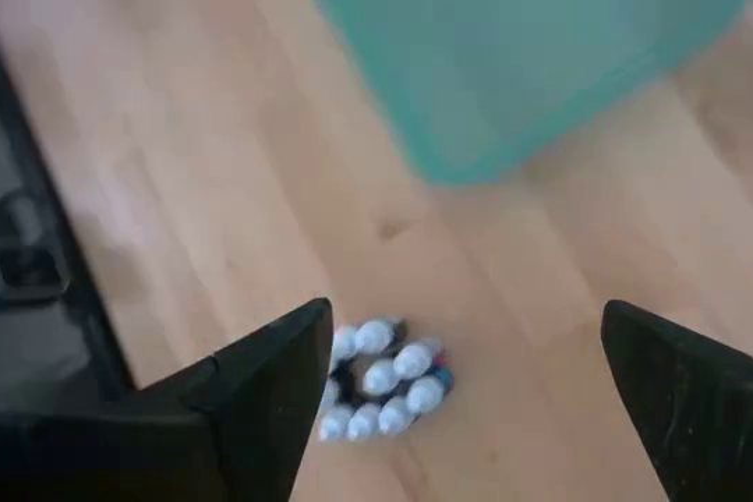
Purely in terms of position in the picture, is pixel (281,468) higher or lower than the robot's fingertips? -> Lower.
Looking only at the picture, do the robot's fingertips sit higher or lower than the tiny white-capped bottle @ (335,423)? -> Higher.
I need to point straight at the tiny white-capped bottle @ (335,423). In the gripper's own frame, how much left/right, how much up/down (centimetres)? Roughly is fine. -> Left by 7 centimetres, down by 12 centimetres.
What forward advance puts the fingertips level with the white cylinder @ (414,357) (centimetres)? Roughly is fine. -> Around 11 centimetres.
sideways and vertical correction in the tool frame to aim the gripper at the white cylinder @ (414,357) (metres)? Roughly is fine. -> Left by 0.02 metres, down by 0.08 metres.
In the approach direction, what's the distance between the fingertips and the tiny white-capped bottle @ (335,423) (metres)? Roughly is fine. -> Around 0.11 metres.
